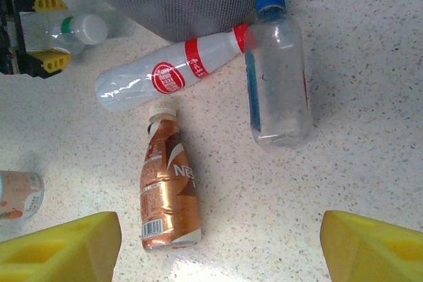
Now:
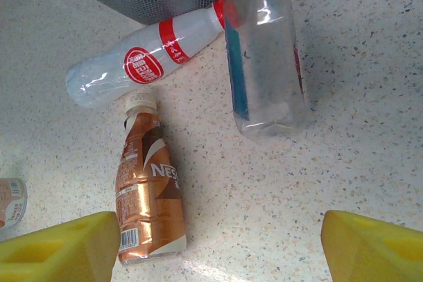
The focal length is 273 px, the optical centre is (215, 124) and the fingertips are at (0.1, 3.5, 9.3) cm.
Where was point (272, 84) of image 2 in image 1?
[282, 102]
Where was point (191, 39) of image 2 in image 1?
[212, 58]
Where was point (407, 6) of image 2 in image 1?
[396, 45]
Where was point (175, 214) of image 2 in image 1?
[193, 209]
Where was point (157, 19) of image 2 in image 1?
[182, 38]
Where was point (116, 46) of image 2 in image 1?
[144, 59]
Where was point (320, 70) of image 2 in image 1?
[323, 92]
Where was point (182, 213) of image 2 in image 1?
[197, 209]
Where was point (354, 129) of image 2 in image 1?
[349, 144]
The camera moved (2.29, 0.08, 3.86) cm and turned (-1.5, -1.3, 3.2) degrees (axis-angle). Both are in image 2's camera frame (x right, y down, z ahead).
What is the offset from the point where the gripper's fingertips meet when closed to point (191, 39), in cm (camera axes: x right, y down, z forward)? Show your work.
Match in image 1: (212, 58)
Lens distortion: small
Without the rotation = (212, 58) rotated by (1.5, 1.3, -3.2) degrees = (214, 50)
Shift in x = 214 - 191 = 23 px
Pixels from centre = 214 - 215 = -1 px
Depth = (focal length × move right - pixels from centre × move ahead) / shift = (273 × 2.29 - (-1) × 3.86) / 23 = (625.17 - (-3.86)) / 23 = 629.03 / 23 = 27.3 cm
Right of the camera = (x - centre x) × depth / focal length = (191 - 215) × 27.3 / 273 = -2.4 cm
Down from the camera = (y - centre y) × depth / focal length = (39 - 124) × 27.3 / 273 = -8.5 cm
Offset = (right, down, depth) - fingertips = (-2.4, -8.5, 27.3) - (0.1, 3.5, 9.3) = (-2.5, -12.0, 18.0) cm
Between the fingers? no
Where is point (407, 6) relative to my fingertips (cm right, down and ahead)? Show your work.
Match in image 1: (396, 45)
Lens distortion: small
Without the rotation = (396, 45) rotated by (1.5, 1.3, -3.2) degrees = (402, 25)
Shift in y = 25 - 6 = 19 px
Pixels from centre = 25 - 124 = -99 px
Depth = (focal length × move down - pixels from centre × move ahead) / shift = (273 × 0.08 - (-99) × 3.86) / 19 = (21.84 - (-382.14)) / 19 = 403.98 / 19 = 21.3 cm
Right of the camera ≈ 15.2 cm
Down from the camera ≈ -9.4 cm
Offset = (right, down, depth) - fingertips = (15.2, -9.4, 21.3) - (0.1, 3.5, 9.3) = (15.1, -12.9, 12.0) cm
Between the fingers? no
